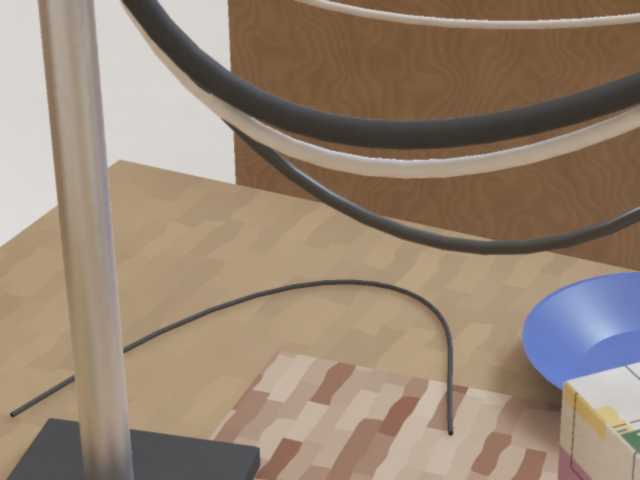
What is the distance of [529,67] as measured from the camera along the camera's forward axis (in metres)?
1.260

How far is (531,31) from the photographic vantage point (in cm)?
124.7

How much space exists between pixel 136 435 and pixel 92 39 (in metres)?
0.251

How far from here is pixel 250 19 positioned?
4.437 ft

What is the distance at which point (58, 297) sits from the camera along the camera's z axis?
3.492ft

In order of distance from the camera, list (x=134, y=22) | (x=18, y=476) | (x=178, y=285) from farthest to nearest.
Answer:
(x=178, y=285) > (x=18, y=476) > (x=134, y=22)

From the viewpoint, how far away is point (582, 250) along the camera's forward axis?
51.46 inches

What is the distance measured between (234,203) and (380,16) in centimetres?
48.2

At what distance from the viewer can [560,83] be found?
1.254 m

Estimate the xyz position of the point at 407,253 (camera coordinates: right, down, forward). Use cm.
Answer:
(5.5, 0.9, 110.6)

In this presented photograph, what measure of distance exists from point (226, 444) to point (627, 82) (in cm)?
31.9

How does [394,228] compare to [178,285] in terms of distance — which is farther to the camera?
[178,285]

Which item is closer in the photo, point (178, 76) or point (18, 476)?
point (178, 76)

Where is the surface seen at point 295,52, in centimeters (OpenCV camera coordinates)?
(-1.9, -14.5, 134.7)

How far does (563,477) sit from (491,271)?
0.408m

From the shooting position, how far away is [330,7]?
0.704 m

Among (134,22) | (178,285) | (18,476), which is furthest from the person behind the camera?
(178,285)

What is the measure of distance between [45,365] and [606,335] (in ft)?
1.057

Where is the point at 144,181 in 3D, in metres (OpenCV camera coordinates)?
(-0.121, -0.040, 1.202)

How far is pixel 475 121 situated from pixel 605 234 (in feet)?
0.235

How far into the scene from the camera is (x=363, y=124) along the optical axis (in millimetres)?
724

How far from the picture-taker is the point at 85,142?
0.755 meters
